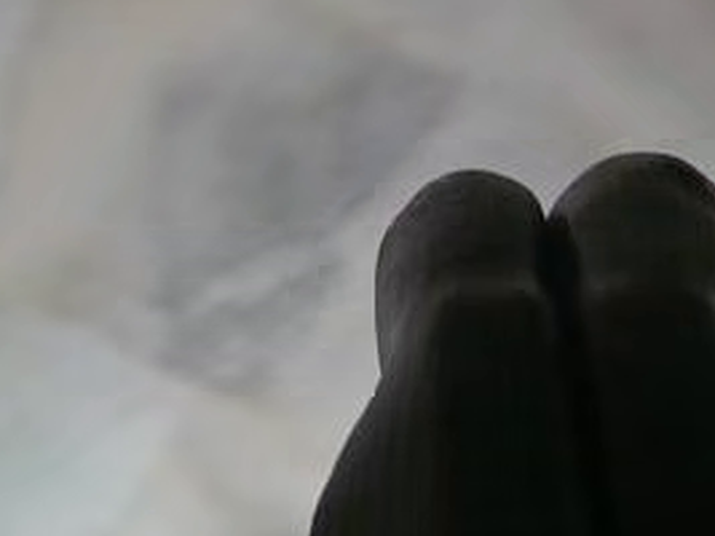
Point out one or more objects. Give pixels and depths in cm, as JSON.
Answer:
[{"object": "floor", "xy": [9, 213], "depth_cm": 69.1}]

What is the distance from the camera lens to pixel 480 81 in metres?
0.603

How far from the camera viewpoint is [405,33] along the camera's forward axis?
1.983ft

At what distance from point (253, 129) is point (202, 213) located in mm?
60

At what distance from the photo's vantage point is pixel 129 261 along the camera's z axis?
26.77 inches

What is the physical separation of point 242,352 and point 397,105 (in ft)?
0.594

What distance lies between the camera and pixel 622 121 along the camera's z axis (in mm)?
591

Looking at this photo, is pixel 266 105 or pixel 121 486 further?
pixel 121 486

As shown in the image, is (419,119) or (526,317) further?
(419,119)

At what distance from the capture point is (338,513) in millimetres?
68

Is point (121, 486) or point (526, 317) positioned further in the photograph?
point (121, 486)

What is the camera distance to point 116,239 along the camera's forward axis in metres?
0.678

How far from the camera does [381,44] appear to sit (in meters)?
0.609

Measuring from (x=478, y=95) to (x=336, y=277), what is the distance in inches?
5.44

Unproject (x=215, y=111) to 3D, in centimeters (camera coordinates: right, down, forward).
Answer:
(-8.1, -9.2, 64.1)

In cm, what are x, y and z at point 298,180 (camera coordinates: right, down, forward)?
(-3.3, -5.1, 64.2)

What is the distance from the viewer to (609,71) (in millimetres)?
585

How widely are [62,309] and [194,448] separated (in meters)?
0.119
